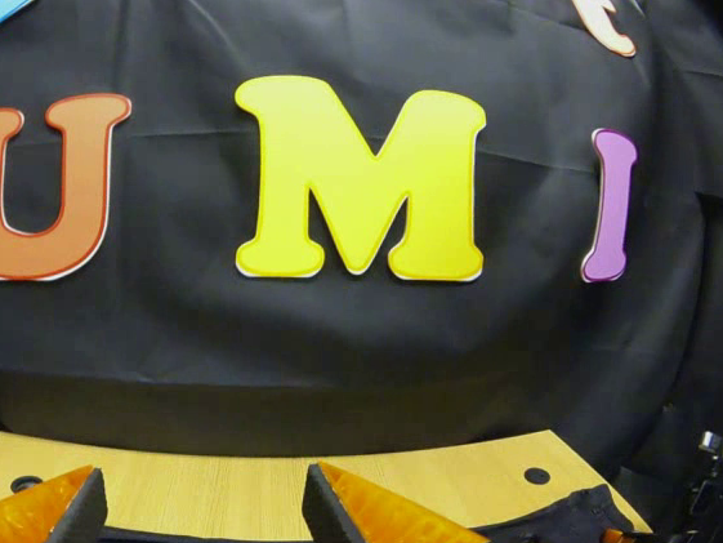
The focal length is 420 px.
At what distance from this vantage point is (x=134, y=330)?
18.45 inches

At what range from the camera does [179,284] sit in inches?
18.85

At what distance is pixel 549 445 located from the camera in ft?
2.324

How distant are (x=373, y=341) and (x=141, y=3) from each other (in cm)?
64.6

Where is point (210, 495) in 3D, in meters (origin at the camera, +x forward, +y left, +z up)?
(0.481, 0.192, -0.367)

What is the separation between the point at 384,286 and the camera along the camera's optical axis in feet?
1.846

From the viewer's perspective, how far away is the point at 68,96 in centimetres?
40.3

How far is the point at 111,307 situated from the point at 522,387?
69.9 centimetres

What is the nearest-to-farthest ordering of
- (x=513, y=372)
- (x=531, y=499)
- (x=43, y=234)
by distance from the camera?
1. (x=43, y=234)
2. (x=531, y=499)
3. (x=513, y=372)

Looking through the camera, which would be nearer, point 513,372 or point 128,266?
point 128,266

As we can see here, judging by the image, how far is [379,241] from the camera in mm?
548

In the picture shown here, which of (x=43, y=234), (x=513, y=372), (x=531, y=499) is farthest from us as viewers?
(x=513, y=372)

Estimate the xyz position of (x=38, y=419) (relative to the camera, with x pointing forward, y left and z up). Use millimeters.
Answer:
(454, 488, -265)

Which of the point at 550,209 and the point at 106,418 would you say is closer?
the point at 106,418

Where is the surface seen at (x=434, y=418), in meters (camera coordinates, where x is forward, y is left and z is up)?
(0.648, -0.138, -0.267)

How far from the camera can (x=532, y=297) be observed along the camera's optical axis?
0.655m

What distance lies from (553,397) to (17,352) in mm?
953

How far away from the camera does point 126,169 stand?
0.441 metres

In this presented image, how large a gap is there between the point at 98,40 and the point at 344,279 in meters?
0.515

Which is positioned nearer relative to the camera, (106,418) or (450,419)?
(106,418)

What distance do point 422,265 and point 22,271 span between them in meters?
0.550

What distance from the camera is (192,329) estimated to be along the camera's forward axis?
0.492 m

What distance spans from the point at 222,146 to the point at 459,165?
326mm
